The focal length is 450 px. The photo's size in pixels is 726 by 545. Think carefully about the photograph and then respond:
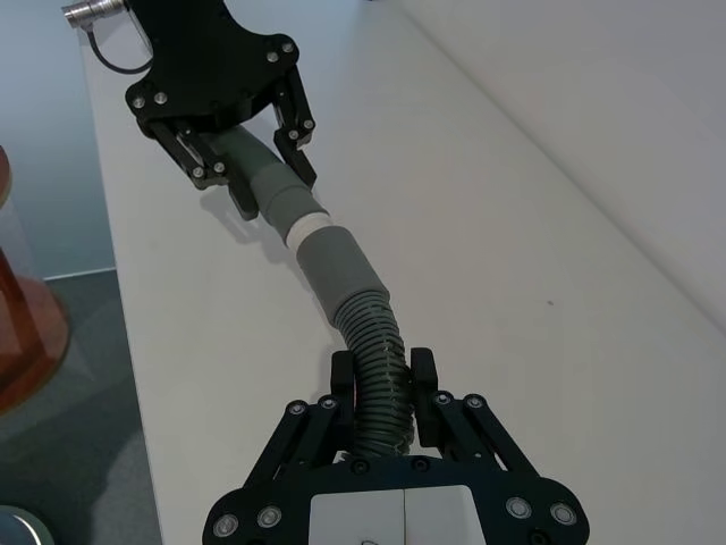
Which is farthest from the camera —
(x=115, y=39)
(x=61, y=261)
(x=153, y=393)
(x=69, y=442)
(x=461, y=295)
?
(x=61, y=261)

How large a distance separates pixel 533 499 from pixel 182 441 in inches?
8.93

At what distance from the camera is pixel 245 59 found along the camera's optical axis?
0.219m

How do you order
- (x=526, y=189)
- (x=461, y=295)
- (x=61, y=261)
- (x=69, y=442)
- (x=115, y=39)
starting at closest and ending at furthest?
(x=461, y=295) → (x=526, y=189) → (x=115, y=39) → (x=69, y=442) → (x=61, y=261)

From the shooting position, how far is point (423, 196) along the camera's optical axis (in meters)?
0.429

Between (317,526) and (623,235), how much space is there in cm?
42.8

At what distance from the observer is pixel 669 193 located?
17.00 inches

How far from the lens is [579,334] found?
354 mm

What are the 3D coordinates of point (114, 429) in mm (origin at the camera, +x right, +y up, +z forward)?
(-523, -334, 942)

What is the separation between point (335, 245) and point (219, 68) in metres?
0.109

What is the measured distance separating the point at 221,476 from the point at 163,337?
109 millimetres

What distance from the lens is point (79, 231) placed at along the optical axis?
1073 mm

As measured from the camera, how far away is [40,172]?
3.027 ft

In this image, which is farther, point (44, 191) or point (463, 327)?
point (44, 191)

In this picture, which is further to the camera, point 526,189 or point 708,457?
point 526,189

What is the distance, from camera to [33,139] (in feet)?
2.848

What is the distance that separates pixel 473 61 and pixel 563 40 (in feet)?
0.443

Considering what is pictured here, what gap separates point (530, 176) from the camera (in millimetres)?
460

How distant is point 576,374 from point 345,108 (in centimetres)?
35.9

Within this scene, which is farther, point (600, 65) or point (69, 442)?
point (69, 442)

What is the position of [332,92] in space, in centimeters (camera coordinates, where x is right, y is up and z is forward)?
(-3.1, 21.0, 51.9)

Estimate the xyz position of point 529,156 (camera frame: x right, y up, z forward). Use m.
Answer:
(0.183, 0.126, 0.481)

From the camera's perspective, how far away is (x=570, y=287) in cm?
38.0
